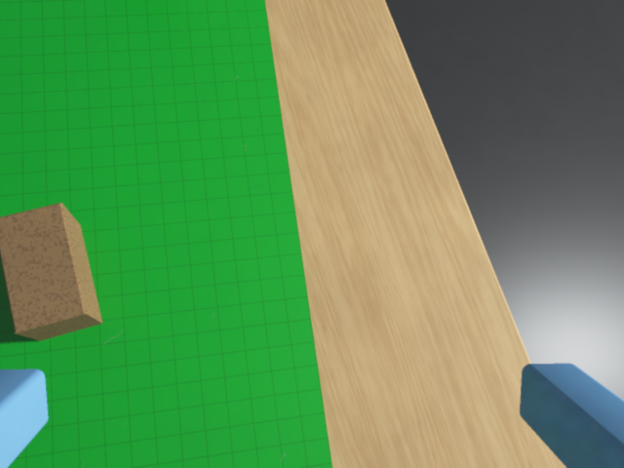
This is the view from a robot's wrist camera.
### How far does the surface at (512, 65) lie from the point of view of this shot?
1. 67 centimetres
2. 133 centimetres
2

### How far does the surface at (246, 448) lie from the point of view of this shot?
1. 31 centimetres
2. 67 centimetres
1

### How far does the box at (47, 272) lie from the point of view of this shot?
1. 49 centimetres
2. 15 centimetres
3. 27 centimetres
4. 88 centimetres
3

